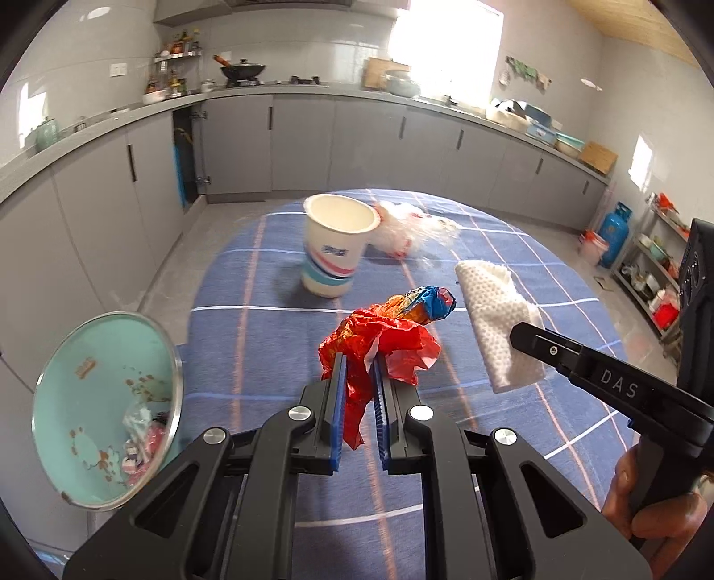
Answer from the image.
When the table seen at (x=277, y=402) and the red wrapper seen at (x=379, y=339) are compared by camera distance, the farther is the table.
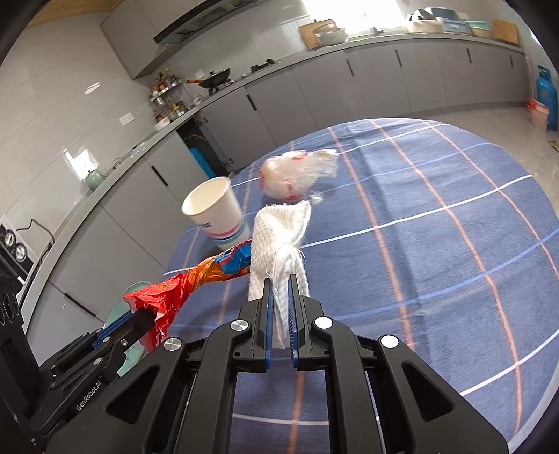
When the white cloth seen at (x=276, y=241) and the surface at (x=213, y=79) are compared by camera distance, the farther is the surface at (x=213, y=79).
